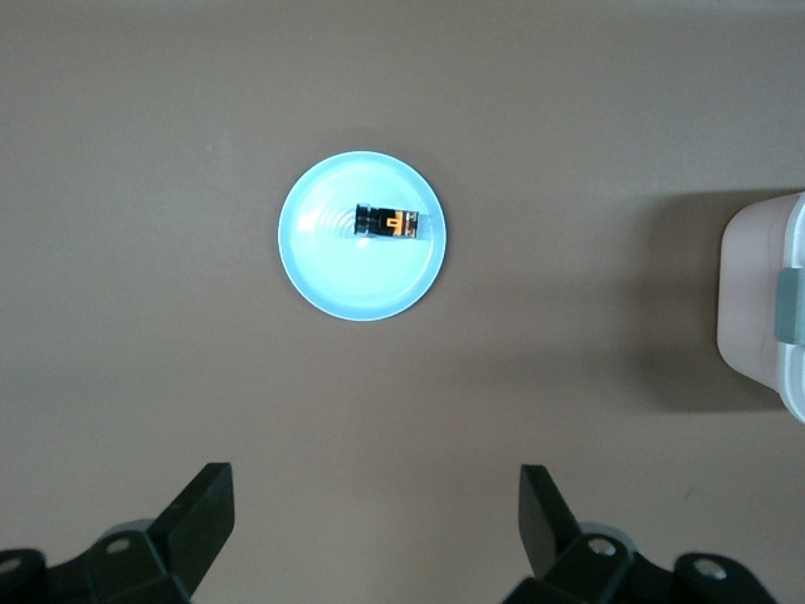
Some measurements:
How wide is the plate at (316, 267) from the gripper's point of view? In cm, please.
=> 18.5 cm
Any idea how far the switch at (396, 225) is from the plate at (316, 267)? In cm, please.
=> 10.8 cm
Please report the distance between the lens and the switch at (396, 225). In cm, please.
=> 51.5 cm
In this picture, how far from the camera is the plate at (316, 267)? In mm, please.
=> 554 mm
